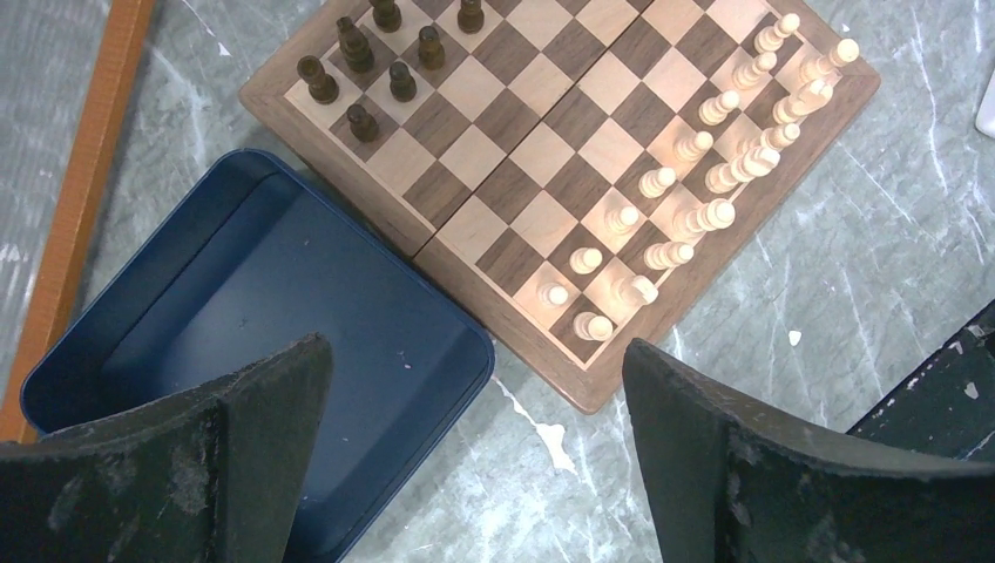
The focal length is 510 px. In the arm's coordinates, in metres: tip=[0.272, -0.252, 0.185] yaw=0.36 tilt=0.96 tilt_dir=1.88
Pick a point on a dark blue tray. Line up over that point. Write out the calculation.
Dark blue tray: at (261, 270)
Spot straight below the gripper: (469, 330)
Gap right in the image ≈ -0.131 m
Gap up in the image ≈ 0.036 m
Image right, in the arm's axes = (cos(yaw), sin(yaw)) = (cos(0.36), sin(0.36)) = (0.936, 0.352)
Image up, in the arm's axes = (-sin(yaw), cos(yaw)) = (-0.352, 0.936)
Move = gap right × image right + gap up × image up = -0.131 × (0.936, 0.352) + 0.036 × (-0.352, 0.936) = (-0.135, -0.012) m
New position = tip + move = (0.272, -0.252) + (-0.135, -0.012) = (0.137, -0.264) m
Length of the move = √((-0.135)² + (-0.012)²) = 0.136 m
Already lined up (within 0.02 m)? 0.136 ≥ 0.02, so no
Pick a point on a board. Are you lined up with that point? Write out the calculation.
Board: at (554, 110)
Spot straight below the gripper: (469, 330)
Gap right in the image ≈ 0.050 m
Gap up in the image ≈ 0.134 m
Image right, in the arm's axes = (cos(yaw), sin(yaw)) = (cos(0.36), sin(0.36)) = (0.936, 0.352)
Image up, in the arm's axes = (-sin(yaw), cos(yaw)) = (-0.352, 0.936)
Move = gap right × image right + gap up × image up = 0.050 × (0.936, 0.352) + 0.134 × (-0.352, 0.936) = (0.000, 0.143) m
New position = tip + move = (0.272, -0.252) + (0.000, 0.143) = (0.272, -0.109) m
Length of the move = √(0.000² + 0.143²) = 0.143 m
Lined up (within 0.02 m)? 0.143 ≥ 0.02, so no
